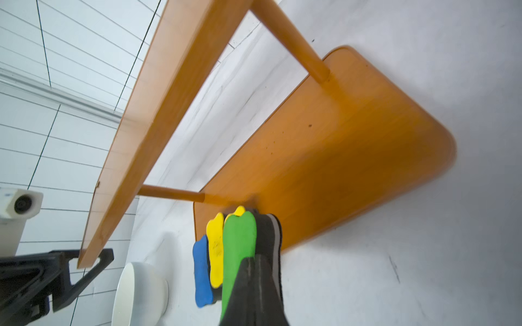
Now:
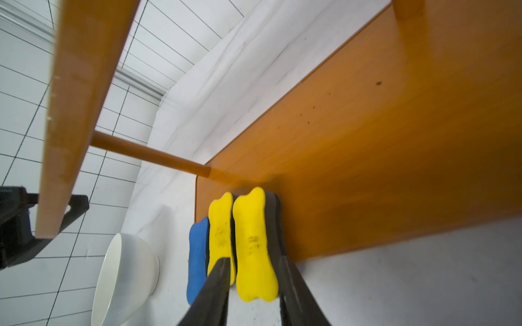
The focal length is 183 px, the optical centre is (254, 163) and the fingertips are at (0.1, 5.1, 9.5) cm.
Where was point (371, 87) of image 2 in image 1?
[306, 128]
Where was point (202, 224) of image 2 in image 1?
[202, 241]
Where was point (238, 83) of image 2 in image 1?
[220, 121]
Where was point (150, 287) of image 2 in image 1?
[161, 307]
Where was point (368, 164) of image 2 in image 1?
[308, 182]
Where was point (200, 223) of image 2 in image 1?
[200, 240]
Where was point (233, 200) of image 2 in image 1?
[224, 218]
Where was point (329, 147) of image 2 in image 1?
[285, 171]
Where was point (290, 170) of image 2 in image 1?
[262, 190]
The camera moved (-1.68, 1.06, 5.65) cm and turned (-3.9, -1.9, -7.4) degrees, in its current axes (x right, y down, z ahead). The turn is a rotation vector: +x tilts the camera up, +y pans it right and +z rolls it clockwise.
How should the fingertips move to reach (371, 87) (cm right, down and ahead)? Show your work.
In image 1: (306, 128)
Lens distortion: small
Corrected for the turn = (306, 128) rotated by (3.9, 1.9, 7.4) degrees = (318, 122)
Disparity in x = 318 - 371 = -53 px
Pixels from centre = 318 - 254 = 64 px
Depth = (focal length * move right - pixels from centre * move ahead) / disparity = (183 * (-1.68) - 64 * 5.65) / (-53) = (-307.44 - 361.6) / (-53) = -669.04 / (-53) = 12.6 cm
Right of the camera ~ 8.1 cm
Down from the camera ~ -4.9 cm
From the fingertips = (right, down, depth) - fingertips = (8.1, -4.9, 12.6) - (0.1, 5.1, 9.5) = (8.0, -10.0, 3.1) cm
Would the fingertips close on that exact spot? no
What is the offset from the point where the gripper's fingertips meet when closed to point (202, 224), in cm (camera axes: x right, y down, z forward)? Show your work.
In image 1: (202, 241)
Lens distortion: small
Corrected for the turn = (202, 241) rotated by (3.9, 1.9, 7.4) degrees = (201, 219)
Disparity in y = 219 - 224 = -5 px, too small to triangulate
Depth by eye ~ 18.5 cm
Right of the camera ~ -5.2 cm
Down from the camera ~ 5.8 cm
From the fingertips = (right, down, depth) - fingertips = (-5.2, 5.8, 18.5) - (0.1, 5.1, 9.5) = (-5.3, 0.7, 9.0) cm
Would the fingertips close on that exact spot? no
